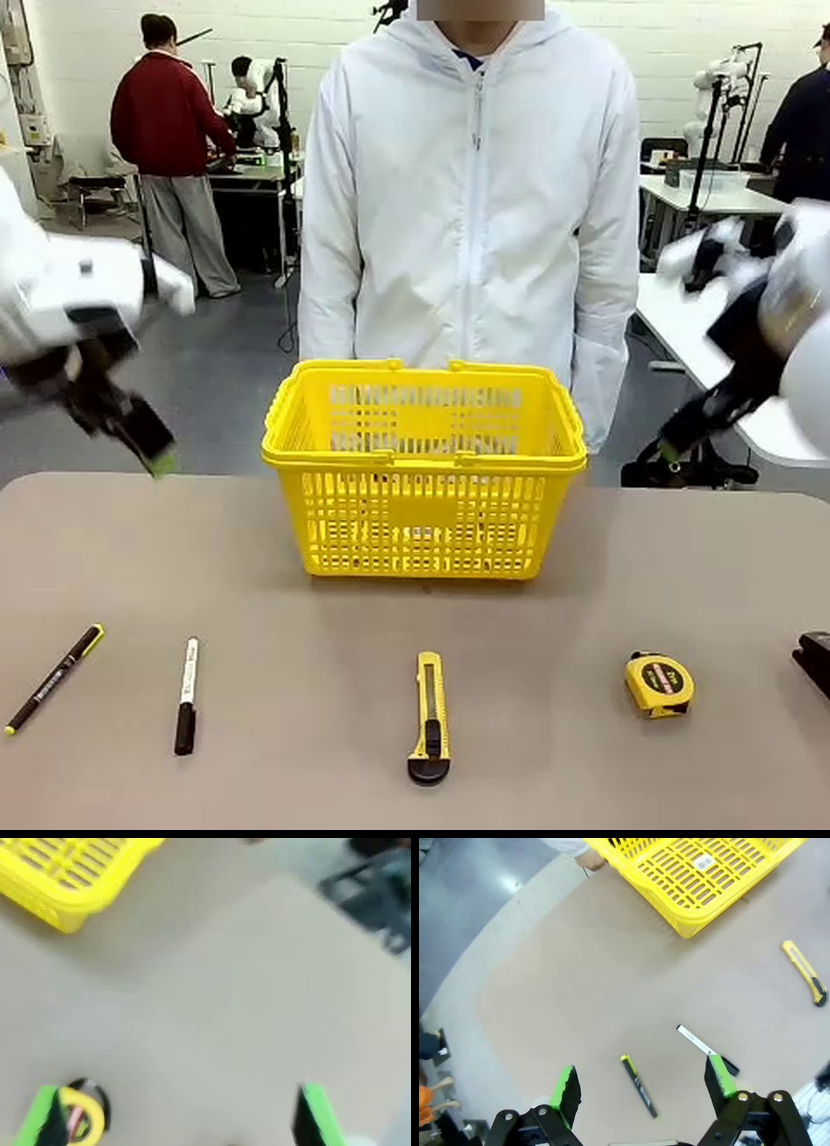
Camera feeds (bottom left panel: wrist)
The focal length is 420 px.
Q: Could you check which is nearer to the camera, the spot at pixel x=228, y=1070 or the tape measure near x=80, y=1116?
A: The tape measure near x=80, y=1116
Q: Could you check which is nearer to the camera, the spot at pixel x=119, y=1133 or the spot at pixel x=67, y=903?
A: The spot at pixel x=67, y=903
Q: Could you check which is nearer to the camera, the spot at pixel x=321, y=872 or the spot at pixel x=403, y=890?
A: The spot at pixel x=403, y=890
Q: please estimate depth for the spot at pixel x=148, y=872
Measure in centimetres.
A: 45.0 cm
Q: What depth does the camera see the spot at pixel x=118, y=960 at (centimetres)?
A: 42.6 cm
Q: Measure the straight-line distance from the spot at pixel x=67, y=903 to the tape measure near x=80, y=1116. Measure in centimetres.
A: 22.4 cm
